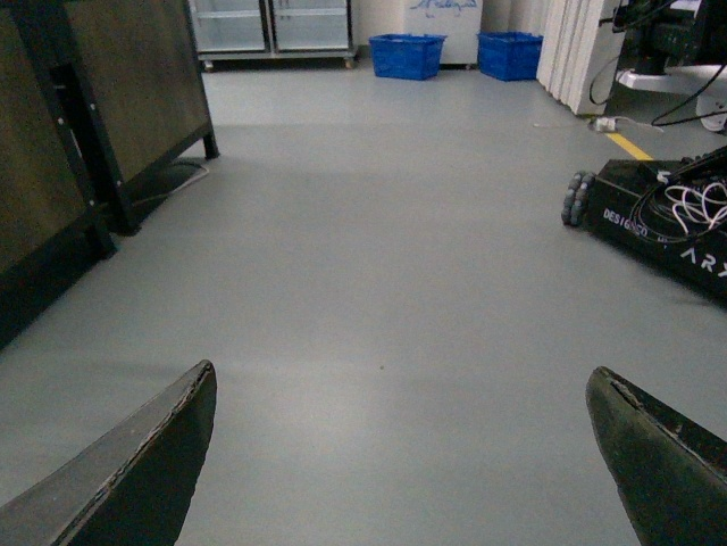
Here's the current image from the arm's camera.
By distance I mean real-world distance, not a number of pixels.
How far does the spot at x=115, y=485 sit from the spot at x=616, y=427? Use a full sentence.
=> Going straight from the spot at x=616, y=427 to the spot at x=115, y=485 covers 8.8 cm.
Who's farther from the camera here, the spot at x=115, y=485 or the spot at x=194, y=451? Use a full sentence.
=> Of the spot at x=115, y=485 and the spot at x=194, y=451, the one with the larger depth is the spot at x=194, y=451.
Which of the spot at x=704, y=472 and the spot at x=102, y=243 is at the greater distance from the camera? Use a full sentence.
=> When the spot at x=704, y=472 and the spot at x=102, y=243 are compared by camera distance, the farther is the spot at x=102, y=243.
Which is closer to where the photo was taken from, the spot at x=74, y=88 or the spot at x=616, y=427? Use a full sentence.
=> Checking the spot at x=74, y=88 against the spot at x=616, y=427, the one with less depth is the spot at x=616, y=427.
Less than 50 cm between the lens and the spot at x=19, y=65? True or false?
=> False
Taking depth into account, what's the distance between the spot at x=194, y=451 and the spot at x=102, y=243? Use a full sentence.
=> Taking depth into account, the spot at x=194, y=451 and the spot at x=102, y=243 are 130.5 cm apart.
